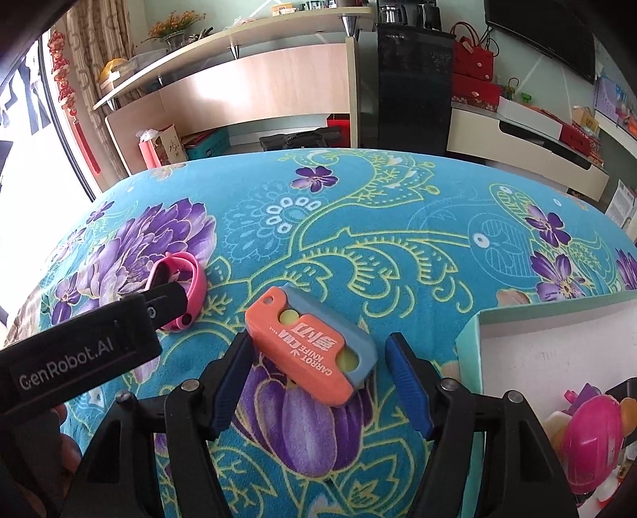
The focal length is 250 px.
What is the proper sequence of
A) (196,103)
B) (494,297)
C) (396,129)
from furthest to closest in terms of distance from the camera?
(196,103) → (396,129) → (494,297)

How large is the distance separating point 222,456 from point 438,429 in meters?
0.103

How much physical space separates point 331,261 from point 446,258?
0.081 metres

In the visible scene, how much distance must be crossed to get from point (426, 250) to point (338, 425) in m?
0.124

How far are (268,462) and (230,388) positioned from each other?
0.164ft

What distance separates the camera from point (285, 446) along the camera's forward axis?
9.8 centimetres

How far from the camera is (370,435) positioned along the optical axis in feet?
0.318

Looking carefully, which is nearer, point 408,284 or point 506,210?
point 408,284

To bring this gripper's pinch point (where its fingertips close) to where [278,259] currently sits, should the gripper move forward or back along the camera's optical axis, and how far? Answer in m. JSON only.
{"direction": "forward", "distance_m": 0.037}

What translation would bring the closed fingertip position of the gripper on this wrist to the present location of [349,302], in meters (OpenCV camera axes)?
(0.018, -0.020, 0.014)

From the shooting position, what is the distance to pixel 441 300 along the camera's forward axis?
0.446 feet

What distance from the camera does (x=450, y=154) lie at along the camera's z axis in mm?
1003

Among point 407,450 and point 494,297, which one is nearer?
point 407,450

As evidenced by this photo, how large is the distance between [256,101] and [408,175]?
4.121 feet

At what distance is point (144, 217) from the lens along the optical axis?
0.231m

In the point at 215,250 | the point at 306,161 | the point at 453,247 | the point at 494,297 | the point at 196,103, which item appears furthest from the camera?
the point at 196,103

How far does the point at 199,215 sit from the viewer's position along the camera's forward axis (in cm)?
21.2

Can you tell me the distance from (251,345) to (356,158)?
0.694ft

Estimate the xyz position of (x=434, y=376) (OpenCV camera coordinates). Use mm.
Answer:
(44, 38, 79)

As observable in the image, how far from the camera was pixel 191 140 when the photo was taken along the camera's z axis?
3.893 feet

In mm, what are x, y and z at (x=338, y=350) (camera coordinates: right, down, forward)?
(10, 35, 108)

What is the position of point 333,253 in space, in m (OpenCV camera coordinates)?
(0.011, -0.014, 0.165)

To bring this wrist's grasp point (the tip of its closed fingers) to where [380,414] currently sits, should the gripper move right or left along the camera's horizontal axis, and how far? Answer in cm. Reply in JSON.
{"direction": "right", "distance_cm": 3.0}

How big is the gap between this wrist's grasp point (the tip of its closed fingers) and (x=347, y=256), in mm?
61

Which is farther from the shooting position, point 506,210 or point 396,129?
point 396,129

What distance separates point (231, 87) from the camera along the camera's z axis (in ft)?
3.217

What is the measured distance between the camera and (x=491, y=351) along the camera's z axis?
107mm
